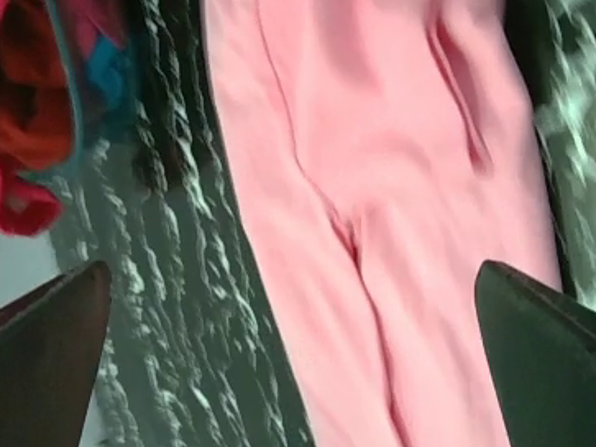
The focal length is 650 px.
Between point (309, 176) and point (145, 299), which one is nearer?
point (309, 176)

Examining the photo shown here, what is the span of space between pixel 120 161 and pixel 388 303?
339 mm

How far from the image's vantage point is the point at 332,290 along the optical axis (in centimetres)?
38.5

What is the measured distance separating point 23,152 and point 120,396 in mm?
415

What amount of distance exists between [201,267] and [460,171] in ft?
0.981

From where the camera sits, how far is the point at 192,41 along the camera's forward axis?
1.499 feet

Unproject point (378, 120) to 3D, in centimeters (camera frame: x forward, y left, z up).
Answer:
(33.4, -4.2, 5.4)

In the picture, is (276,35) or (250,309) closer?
(276,35)

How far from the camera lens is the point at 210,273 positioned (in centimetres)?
54.4

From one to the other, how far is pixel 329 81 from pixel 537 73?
0.108 meters

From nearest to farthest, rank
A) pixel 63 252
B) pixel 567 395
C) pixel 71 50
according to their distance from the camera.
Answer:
pixel 567 395
pixel 71 50
pixel 63 252

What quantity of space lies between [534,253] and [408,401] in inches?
5.62

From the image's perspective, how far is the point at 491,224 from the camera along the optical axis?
0.308 meters

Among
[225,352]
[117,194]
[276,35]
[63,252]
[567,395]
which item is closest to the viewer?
[567,395]

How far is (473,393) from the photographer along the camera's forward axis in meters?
0.357

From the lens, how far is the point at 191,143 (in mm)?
501

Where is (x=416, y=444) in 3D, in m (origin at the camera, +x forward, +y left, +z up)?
(0.399, -0.072, -0.134)

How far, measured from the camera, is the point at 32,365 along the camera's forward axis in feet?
0.347

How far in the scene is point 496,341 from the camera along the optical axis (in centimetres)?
13.6

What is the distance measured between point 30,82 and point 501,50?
0.391m

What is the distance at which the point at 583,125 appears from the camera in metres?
0.265

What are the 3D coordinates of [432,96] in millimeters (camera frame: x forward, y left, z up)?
(302, -64, 60)
